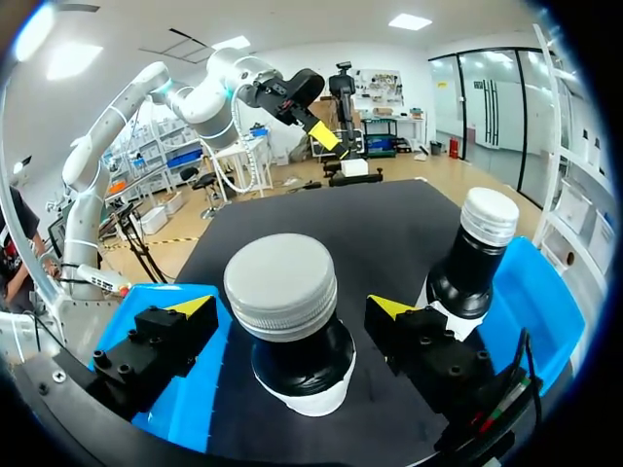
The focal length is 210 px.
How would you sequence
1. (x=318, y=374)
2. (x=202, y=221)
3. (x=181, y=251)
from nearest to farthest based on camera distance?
(x=318, y=374), (x=181, y=251), (x=202, y=221)

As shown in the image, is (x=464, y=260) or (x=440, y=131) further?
(x=440, y=131)

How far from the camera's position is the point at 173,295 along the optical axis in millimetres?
239

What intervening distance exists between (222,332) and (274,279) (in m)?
0.22

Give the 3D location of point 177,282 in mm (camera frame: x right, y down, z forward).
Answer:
(-246, 110, 351)

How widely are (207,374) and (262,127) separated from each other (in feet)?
11.19

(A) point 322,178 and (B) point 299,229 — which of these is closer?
(B) point 299,229

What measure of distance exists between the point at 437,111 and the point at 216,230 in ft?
16.75

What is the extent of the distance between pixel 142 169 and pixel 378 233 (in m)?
3.46

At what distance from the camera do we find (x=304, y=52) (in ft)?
9.57

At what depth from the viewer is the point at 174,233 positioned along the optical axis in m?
2.18

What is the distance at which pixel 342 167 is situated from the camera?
249.1 cm

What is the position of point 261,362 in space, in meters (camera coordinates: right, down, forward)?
(-0.019, 0.067, 0.085)

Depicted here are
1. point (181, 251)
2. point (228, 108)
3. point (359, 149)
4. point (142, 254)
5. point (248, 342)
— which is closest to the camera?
point (248, 342)

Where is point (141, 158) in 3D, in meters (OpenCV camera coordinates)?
(-2.375, -1.047, 2.281)

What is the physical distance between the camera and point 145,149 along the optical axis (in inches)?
140.87

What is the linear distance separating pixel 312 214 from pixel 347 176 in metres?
2.03

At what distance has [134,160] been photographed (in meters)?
2.24

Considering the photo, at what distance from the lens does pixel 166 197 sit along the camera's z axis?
9.398 ft

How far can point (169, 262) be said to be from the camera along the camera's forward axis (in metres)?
1.72

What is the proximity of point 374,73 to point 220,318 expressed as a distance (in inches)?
182.55

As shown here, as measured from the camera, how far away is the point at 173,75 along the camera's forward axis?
268.9 cm

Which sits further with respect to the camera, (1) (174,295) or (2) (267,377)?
(1) (174,295)
